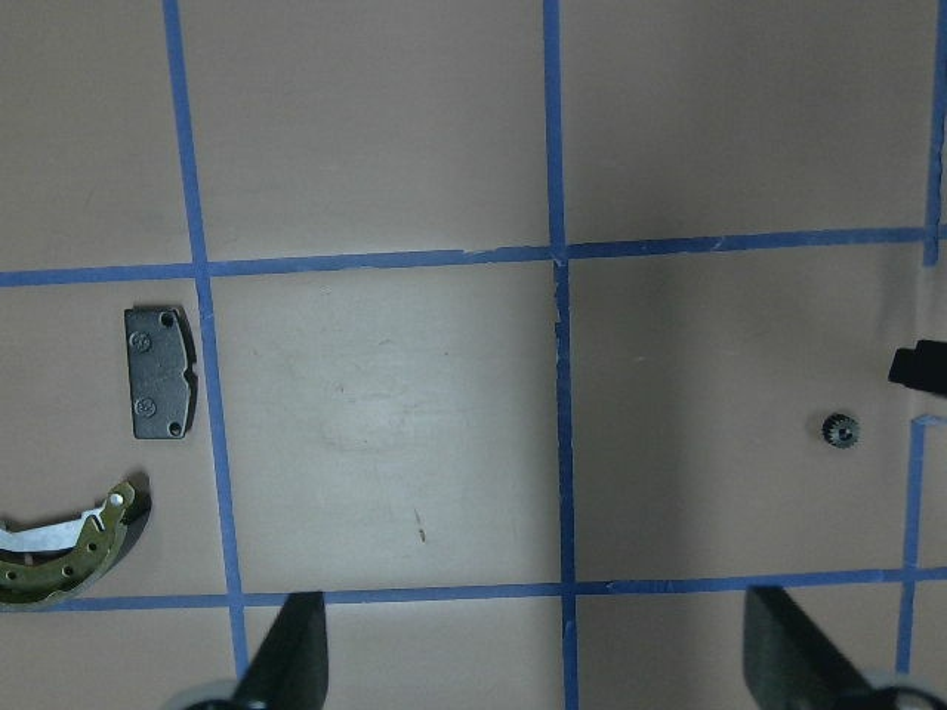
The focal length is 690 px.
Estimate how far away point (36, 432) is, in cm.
48.0
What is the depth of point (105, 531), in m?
0.470
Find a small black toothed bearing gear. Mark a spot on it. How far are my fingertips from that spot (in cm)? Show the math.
Where the fingertips would meet: at (530, 603), depth ~ 16.0 cm
Small black toothed bearing gear: at (839, 429), depth ~ 46.5 cm
Forward = object depth - fingertip depth = 46.5 - 16.0 = 30.5 cm
Right of the fingertips ~ 23.3 cm
Down from the fingertips ~ -0.9 cm
Distance = sqrt(forward**2 + right**2 + down**2) = sqrt(30.5**2 + 23.3**2 + (-0.9)**2) = 38.4 cm
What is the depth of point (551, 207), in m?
0.448
